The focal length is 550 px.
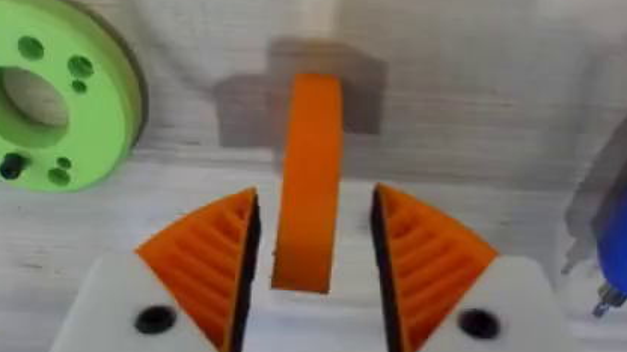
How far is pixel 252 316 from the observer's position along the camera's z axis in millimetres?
321

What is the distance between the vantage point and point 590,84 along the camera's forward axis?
0.765 feet

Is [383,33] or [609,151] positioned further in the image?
[609,151]

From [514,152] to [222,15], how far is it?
142 millimetres

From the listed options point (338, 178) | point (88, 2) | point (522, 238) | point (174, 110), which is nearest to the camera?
point (338, 178)

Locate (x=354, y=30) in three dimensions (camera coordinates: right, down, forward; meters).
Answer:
(0.017, -0.059, 0.223)

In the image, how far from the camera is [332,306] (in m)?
0.313

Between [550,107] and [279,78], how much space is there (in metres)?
0.117

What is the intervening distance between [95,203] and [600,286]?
0.879 ft

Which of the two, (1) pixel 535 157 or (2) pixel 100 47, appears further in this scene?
(1) pixel 535 157

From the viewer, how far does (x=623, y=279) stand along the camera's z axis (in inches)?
9.68

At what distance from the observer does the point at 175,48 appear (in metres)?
0.229

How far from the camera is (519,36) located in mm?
222

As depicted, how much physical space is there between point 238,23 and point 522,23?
112 millimetres

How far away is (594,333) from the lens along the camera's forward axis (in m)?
0.319

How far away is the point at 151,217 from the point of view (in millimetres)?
281

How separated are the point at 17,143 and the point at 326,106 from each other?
136 millimetres

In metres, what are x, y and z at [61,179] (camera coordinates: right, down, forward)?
(-0.115, 0.002, 0.248)

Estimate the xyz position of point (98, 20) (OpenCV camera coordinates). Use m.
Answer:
(-0.088, -0.064, 0.223)

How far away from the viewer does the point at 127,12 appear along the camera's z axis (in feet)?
0.725

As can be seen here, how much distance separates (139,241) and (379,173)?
13.2 centimetres

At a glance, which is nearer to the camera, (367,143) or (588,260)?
(367,143)

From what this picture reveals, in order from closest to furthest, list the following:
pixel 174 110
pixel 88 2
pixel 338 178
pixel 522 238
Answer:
pixel 338 178
pixel 88 2
pixel 174 110
pixel 522 238
